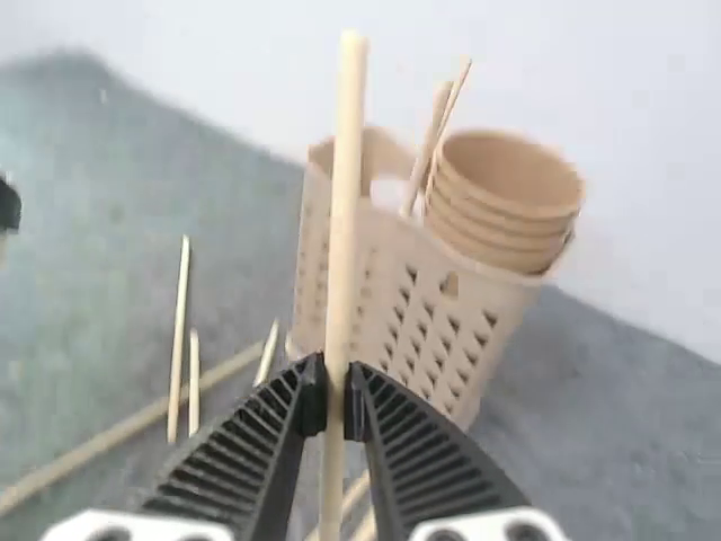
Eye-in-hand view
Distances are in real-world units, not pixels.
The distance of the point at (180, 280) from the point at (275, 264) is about 74 mm.
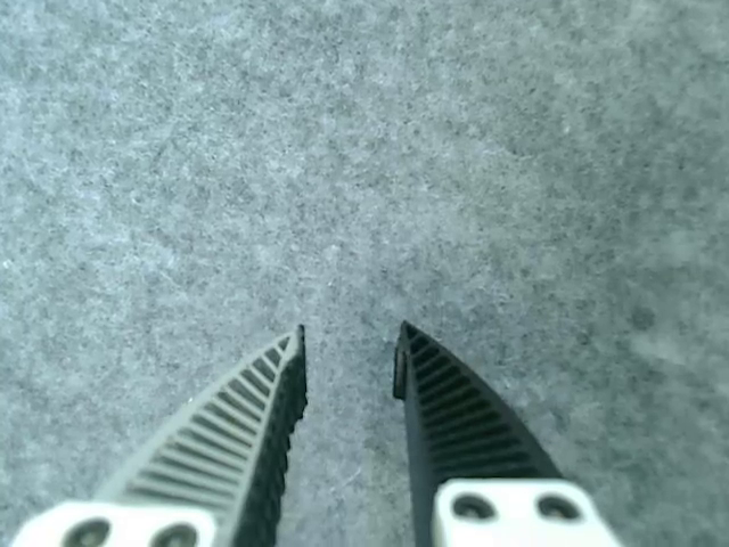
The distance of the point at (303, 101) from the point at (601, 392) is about 119 mm.
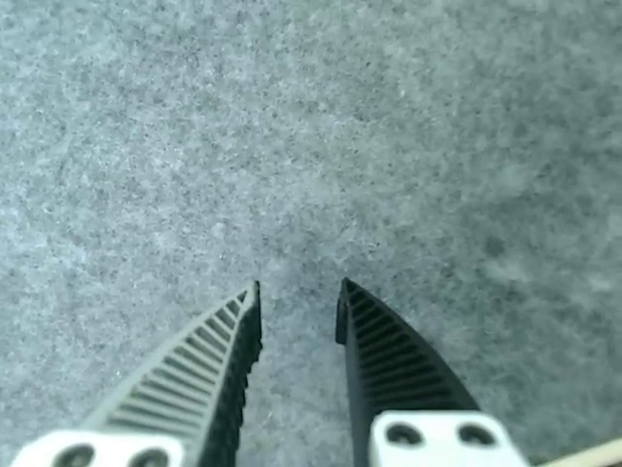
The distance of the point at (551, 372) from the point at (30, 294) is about 175 mm.
